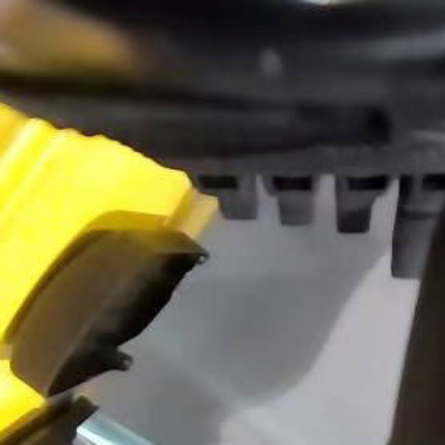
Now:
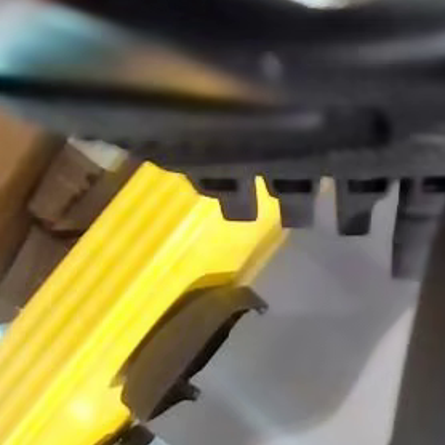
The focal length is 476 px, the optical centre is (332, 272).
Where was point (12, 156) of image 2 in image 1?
out of view
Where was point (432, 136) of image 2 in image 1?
on the gripper
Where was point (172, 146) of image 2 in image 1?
on the gripper
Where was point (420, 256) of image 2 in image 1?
on the gripper
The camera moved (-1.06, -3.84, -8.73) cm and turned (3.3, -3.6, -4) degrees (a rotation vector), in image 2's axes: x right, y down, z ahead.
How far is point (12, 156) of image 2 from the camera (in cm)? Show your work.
Match in image 1: out of view, so can't triangulate
Depth: about 48.7 cm
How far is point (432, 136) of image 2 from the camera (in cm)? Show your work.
Match in image 1: it moves with the camera, so can't triangulate
Depth: about 5.8 cm
